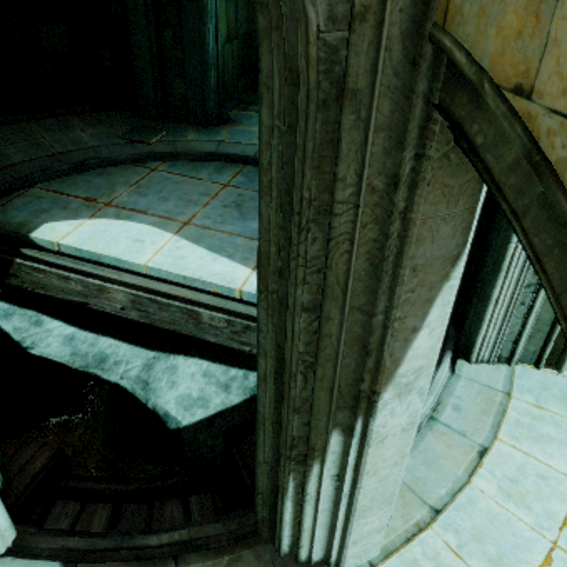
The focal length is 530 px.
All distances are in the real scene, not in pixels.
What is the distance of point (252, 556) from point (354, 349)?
109 inches

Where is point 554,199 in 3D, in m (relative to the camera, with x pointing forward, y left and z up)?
(1.75, -0.92, 0.29)

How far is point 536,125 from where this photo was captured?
177cm

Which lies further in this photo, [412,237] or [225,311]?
[225,311]

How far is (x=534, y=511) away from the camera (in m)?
5.34

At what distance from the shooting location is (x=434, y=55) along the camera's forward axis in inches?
85.0

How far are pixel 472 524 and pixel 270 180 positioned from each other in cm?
423

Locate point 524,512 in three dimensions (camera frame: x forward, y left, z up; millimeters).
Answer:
(5320, -2448, -2301)

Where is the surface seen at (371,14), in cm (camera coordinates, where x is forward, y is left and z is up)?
(212, -36, 110)

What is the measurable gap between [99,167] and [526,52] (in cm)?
1052

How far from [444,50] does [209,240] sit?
7322mm

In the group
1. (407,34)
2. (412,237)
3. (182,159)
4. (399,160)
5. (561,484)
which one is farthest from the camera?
(182,159)

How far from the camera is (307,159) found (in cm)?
255

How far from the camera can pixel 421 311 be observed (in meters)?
3.03

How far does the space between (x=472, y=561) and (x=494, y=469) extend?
108 centimetres

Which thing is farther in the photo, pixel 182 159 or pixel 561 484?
pixel 182 159

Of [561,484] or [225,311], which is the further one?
[225,311]

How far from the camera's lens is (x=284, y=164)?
2706 mm

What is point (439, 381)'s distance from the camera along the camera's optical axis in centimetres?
659

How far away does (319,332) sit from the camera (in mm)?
3203

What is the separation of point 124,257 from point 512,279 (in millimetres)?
5818

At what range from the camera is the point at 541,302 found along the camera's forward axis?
6317 millimetres

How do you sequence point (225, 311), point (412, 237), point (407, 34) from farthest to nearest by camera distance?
point (225, 311) > point (412, 237) > point (407, 34)
